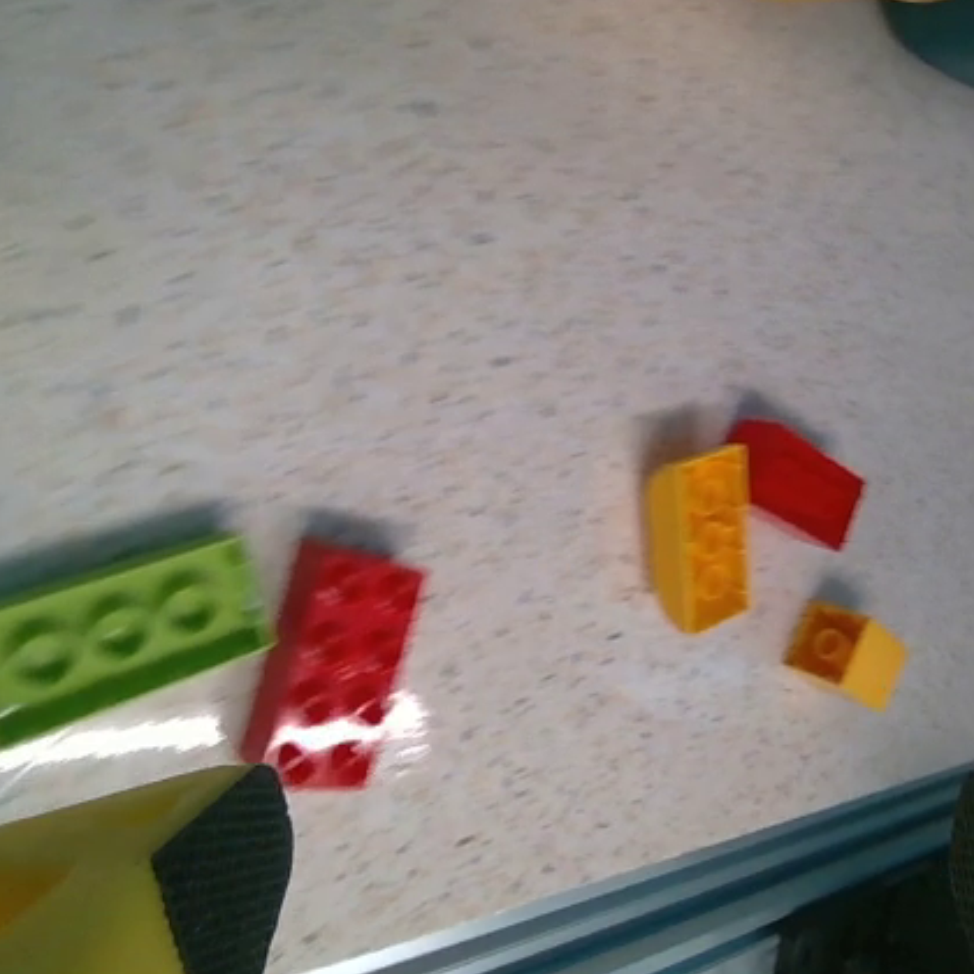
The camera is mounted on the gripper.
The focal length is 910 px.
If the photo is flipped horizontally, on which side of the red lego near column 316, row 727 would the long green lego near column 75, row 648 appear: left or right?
right
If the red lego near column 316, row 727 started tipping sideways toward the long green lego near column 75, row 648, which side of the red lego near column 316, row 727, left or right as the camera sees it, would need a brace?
left
